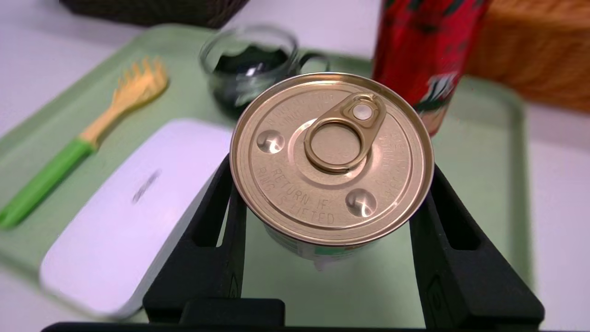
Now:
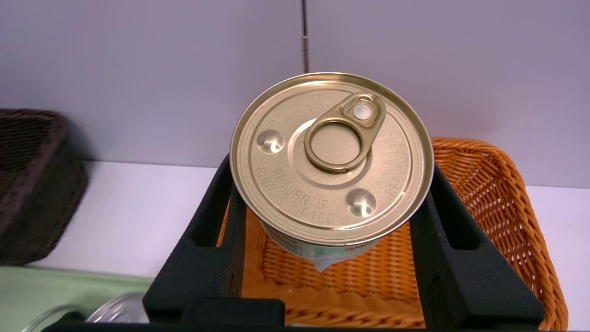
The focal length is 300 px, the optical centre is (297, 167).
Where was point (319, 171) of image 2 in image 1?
moved
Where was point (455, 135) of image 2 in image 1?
out of view
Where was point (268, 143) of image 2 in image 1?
moved
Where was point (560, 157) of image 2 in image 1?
out of view
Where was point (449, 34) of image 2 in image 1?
out of view
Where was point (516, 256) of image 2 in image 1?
out of view
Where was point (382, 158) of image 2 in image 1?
moved
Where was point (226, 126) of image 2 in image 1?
out of view
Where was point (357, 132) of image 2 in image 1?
moved
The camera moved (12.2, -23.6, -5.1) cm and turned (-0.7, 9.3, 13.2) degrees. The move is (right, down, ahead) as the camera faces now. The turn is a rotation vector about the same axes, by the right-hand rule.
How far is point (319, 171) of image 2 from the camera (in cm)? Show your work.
In image 1: it moved, so can't triangulate
Depth ~ 9.6 cm
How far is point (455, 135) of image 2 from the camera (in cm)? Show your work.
In image 1: out of view, so can't triangulate
Depth ~ 32.9 cm
